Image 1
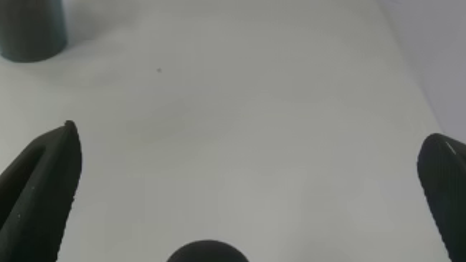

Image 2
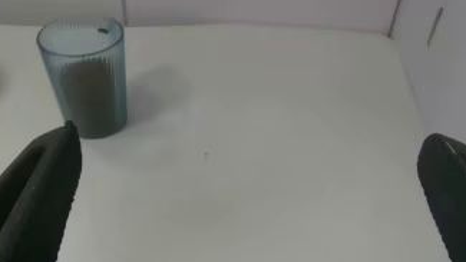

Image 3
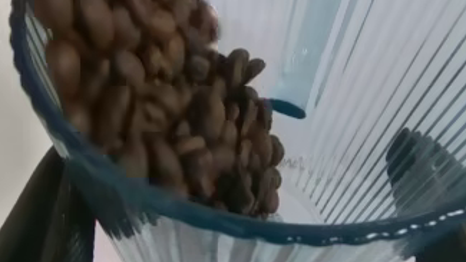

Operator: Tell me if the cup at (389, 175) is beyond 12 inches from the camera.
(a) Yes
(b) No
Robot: b
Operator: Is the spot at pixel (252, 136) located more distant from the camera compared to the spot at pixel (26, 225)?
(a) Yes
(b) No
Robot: a
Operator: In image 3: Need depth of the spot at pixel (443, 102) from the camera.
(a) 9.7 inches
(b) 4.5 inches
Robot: b
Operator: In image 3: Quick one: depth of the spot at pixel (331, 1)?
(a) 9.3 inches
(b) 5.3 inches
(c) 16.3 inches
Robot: b
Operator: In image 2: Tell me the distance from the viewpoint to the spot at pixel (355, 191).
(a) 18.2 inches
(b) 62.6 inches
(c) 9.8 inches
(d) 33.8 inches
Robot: a
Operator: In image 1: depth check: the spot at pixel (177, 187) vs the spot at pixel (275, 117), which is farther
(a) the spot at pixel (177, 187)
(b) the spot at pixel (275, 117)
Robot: b
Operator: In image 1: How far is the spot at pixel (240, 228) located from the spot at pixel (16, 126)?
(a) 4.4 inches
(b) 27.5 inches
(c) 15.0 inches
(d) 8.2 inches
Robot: d
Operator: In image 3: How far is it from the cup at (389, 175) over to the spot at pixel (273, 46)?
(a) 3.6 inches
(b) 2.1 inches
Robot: b
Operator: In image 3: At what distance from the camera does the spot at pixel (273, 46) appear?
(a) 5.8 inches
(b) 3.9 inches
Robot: a
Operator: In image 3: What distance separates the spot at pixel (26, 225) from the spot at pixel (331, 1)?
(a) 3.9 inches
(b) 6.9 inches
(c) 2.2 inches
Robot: a
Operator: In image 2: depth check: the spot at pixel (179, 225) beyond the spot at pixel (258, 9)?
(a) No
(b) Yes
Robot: a
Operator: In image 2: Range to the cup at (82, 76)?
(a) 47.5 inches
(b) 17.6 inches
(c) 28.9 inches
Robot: b
